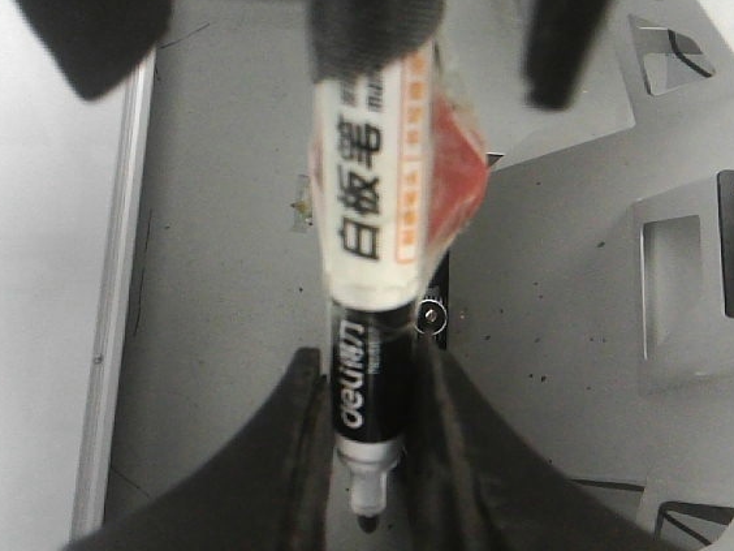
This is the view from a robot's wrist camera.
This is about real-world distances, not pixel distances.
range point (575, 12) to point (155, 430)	1012 mm
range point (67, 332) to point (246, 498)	313 mm
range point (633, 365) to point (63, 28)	508 mm
